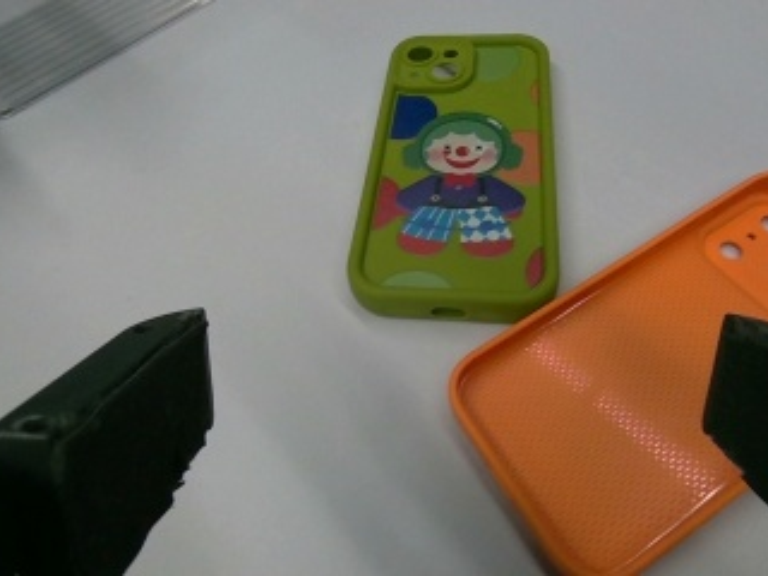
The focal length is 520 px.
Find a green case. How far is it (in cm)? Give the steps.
Pixel: (452, 255)
Edges: (366, 177), (553, 177)
Span in pixels = 553 − 366 = 187 px
Physical span ≈ 7.3 cm
Distance = focal length × physical span / span in pixels = 520 × 7.3 / 187 = 20.3 cm
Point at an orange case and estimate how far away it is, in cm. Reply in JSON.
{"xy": [579, 390], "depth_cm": 16.5}
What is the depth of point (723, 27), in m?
0.251
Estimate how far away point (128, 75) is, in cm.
29.1
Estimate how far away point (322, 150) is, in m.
0.239
